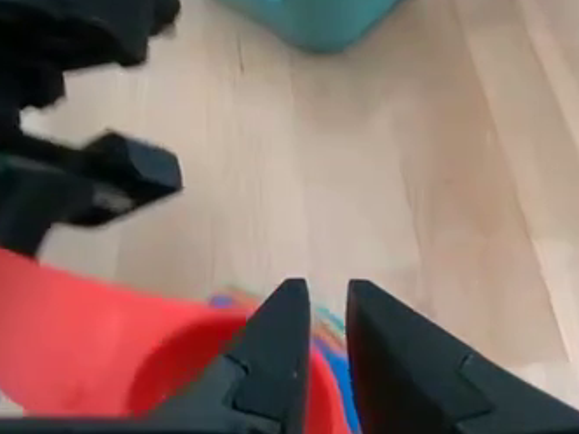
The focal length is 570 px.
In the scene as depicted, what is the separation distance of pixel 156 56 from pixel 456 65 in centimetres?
16.9

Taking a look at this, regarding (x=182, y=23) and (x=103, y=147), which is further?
(x=182, y=23)

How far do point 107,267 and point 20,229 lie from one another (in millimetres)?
96

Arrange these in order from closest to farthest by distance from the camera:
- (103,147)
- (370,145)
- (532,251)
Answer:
1. (103,147)
2. (532,251)
3. (370,145)

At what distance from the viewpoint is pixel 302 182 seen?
10.86 inches

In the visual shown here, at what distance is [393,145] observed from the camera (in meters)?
0.28

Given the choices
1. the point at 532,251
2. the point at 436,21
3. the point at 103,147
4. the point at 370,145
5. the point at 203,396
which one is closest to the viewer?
the point at 203,396

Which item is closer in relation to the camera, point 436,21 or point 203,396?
point 203,396

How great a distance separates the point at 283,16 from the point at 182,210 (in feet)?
0.37

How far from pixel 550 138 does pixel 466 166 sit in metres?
0.04

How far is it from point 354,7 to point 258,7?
0.177 ft

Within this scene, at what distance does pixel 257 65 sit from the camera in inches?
12.49

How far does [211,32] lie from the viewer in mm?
335

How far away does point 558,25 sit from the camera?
1.001 ft

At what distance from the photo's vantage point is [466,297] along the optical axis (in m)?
0.24

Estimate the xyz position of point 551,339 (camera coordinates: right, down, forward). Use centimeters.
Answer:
(10.3, 4.8, 22.6)

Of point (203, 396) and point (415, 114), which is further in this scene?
point (415, 114)

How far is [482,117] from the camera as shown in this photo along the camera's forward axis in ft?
0.93

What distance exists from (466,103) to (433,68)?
29 mm

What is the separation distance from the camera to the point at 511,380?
0.07 metres

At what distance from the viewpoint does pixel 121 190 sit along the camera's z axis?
0.679 feet

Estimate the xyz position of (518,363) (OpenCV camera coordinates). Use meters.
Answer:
(0.089, 0.057, 0.223)

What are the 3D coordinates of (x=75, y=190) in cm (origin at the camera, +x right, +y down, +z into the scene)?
(-7.2, -0.9, 18.9)
